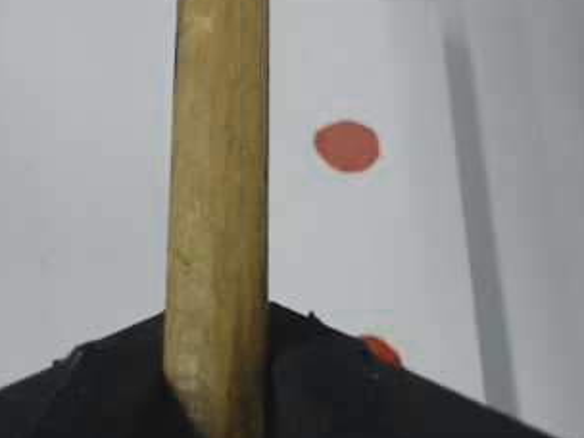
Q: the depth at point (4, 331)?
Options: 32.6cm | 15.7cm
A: 32.6cm
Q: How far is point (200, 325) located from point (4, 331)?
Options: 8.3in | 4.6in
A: 8.3in
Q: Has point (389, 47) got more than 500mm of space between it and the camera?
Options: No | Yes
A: No
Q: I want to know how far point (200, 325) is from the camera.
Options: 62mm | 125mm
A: 125mm
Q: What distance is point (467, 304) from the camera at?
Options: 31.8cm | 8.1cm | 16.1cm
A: 31.8cm
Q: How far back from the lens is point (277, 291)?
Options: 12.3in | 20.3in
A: 12.3in
